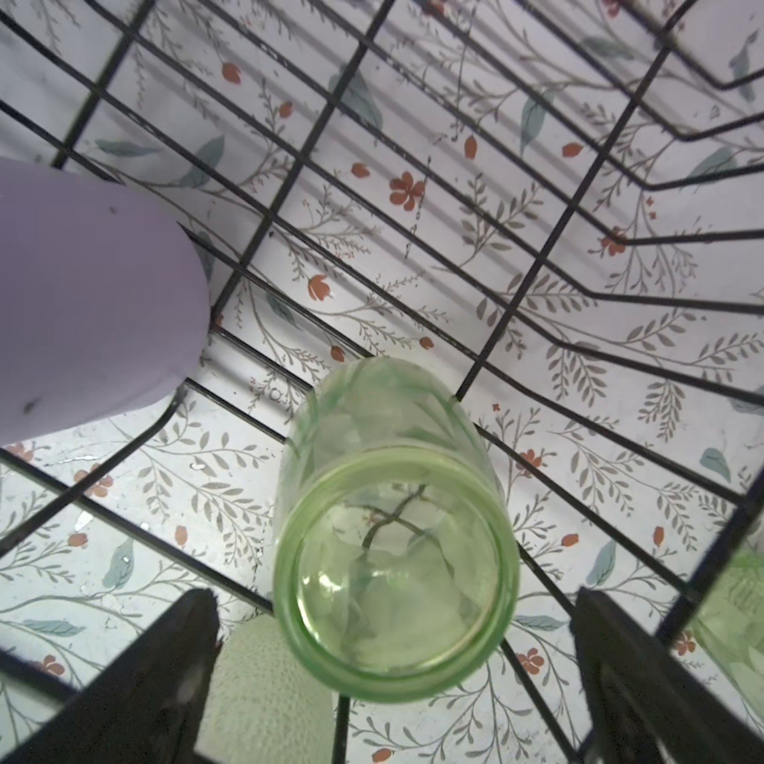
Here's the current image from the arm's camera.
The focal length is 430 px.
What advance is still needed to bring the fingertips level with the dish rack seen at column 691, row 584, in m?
approx. 0.012 m

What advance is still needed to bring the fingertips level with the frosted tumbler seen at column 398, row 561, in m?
approx. 0.013 m

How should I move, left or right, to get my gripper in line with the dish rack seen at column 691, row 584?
right

